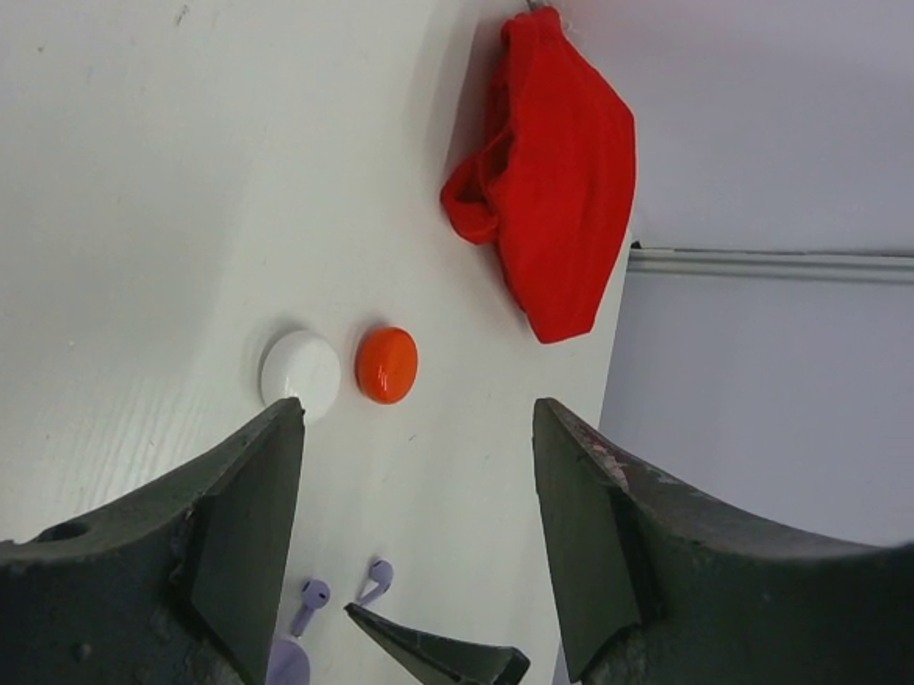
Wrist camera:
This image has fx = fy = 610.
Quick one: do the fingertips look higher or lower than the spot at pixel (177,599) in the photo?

Higher

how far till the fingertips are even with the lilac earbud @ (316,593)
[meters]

About 0.024m

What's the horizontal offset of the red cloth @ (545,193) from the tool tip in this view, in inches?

Right by 3.6in

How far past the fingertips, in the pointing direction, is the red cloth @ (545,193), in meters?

About 0.276m

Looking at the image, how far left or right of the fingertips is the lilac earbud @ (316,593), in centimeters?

Left by 6.0cm

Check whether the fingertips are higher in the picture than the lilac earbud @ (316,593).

Yes

